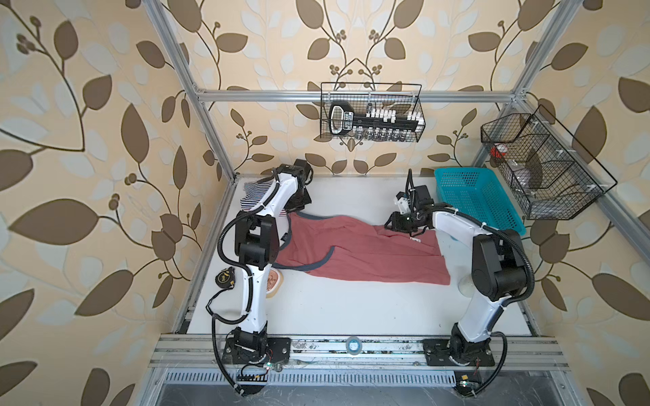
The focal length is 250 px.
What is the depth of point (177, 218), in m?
0.86
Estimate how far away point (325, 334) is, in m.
0.79
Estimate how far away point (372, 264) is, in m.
0.93
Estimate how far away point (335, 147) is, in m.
1.14
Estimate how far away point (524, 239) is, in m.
0.92
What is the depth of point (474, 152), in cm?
116.1
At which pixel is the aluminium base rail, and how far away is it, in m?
(538, 371), 0.767 m
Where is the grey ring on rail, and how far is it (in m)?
(353, 345), 0.767 m
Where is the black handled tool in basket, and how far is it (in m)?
(342, 118), 0.847 m
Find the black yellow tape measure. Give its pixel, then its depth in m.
(226, 278), 0.875 m
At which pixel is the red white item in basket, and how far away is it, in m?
(501, 151), 0.899 m
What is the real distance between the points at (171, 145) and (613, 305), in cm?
133.6
